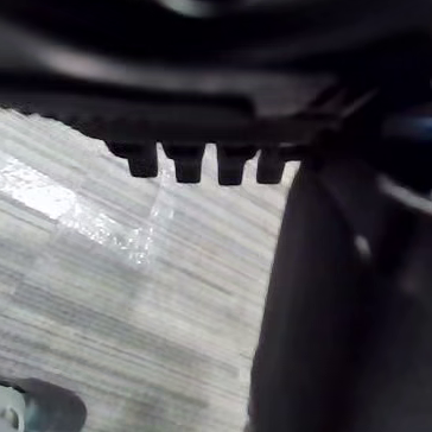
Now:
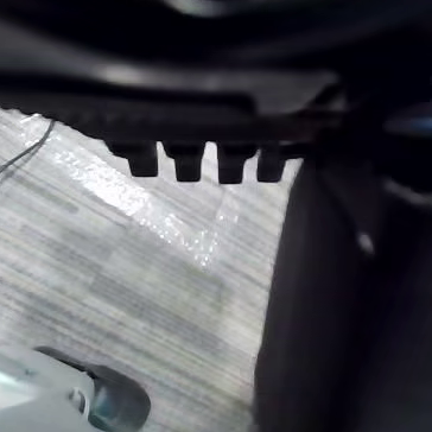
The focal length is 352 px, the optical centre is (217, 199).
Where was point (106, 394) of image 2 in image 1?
[35, 407]
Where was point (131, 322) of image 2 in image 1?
[61, 329]
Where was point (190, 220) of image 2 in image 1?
[123, 218]
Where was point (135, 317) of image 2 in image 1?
[66, 324]
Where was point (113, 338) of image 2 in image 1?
[41, 349]
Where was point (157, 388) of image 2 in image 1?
[92, 394]
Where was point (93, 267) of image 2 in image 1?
[14, 276]
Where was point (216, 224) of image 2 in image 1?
[151, 221]
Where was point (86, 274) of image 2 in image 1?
[6, 284]
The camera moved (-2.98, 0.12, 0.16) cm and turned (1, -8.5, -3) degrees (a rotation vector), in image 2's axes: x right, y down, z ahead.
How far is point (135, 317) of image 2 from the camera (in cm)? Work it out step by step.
Same point in image 1: (66, 324)
Lens distortion: small
Without the rotation = (66, 324) rotated by (-1, 8.5, 3) degrees = (118, 318)
Disparity in x = 118 − 135 = -17 px
Pixels from centre = 118 − 217 = -99 px
Depth = (focal length × move right − pixels from centre × move ahead) / disparity = (352 × (-2.98) − (-99) × 0.16) / (-17) = (-1048.96 − (-15.84)) / (-17) = -1033.12 / (-17) = 60.8 cm
